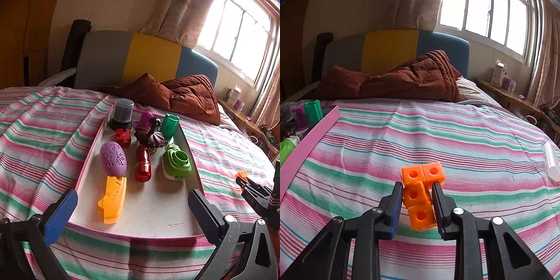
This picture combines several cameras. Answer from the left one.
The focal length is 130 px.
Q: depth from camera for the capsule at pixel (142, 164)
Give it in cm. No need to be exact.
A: Close to 21 centimeters.
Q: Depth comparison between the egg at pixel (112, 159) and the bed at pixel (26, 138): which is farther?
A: The bed is deeper.
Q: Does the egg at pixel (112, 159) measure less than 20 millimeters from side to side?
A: no
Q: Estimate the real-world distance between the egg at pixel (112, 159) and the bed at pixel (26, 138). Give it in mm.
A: Looks like 222 millimeters.
